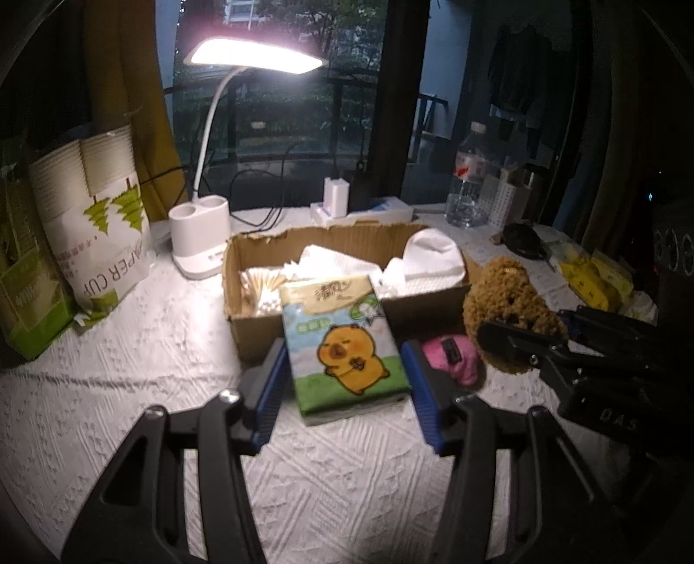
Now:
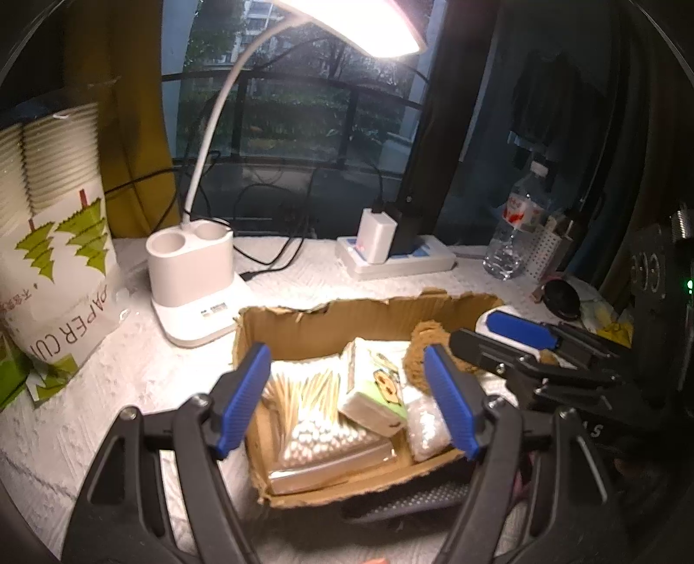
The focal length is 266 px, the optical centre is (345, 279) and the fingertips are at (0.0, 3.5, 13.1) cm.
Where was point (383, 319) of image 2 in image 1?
[328, 241]
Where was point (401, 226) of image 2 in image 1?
[354, 186]
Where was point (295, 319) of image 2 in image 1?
[266, 242]
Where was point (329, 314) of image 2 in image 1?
[288, 238]
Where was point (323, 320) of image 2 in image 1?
[285, 242]
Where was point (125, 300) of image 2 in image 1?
[153, 258]
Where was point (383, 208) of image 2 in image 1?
[340, 175]
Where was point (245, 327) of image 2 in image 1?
[234, 248]
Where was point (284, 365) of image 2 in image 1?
[259, 270]
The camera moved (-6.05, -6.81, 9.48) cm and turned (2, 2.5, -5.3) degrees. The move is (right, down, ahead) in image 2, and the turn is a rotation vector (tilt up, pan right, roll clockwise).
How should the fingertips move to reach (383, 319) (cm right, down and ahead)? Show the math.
In image 1: (328, 241)
Lens distortion: small
Without the rotation = (328, 241) rotated by (-2, -2.5, 5.3) degrees = (320, 248)
Parallax in y = 248 - 319 = -71 px
Pixels from centre = 248 - 279 = -31 px
Depth = (focal length · move down - pixels from centre · move ahead) / parallax = (266 · (-6.81) - (-31) · 9.48) / (-71) = (-1811.46 - (-293.88)) / (-71) = -1517.58 / (-71) = 21.4 cm
Right of the camera = (x - centre x) · depth / focal length = (383 - 345) · 21.4 / 266 = 3.1 cm
Down from the camera = (y - centre y) · depth / focal length = (319 - 279) · 21.4 / 266 = 3.2 cm
Offset = (right, down, depth) - fingertips = (3.1, 3.2, 21.4) - (0.0, 3.5, 13.1) = (3.1, -0.3, 8.3) cm
Between the fingers? no
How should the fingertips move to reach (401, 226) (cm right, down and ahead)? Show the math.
In image 1: (354, 186)
Lens distortion: small
Without the rotation = (354, 186) rotated by (-2, -2.5, 5.3) degrees = (350, 197)
Parallax in x = 350 - 401 = -51 px
Pixels from centre = 350 - 345 = 5 px
Depth = (focal length · move right - pixels from centre · move ahead) / parallax = (266 · (-6.05) - 5 · 9.48) / (-51) = (-1609.3 - 47.4) / (-51) = -1656.7 / (-51) = 32.5 cm
Right of the camera ≈ 7.1 cm
Down from the camera ≈ -6.7 cm
Offset = (right, down, depth) - fingertips = (7.1, -6.7, 32.5) - (0.0, 3.5, 13.1) = (7.1, -10.2, 19.4) cm
Between the fingers? no
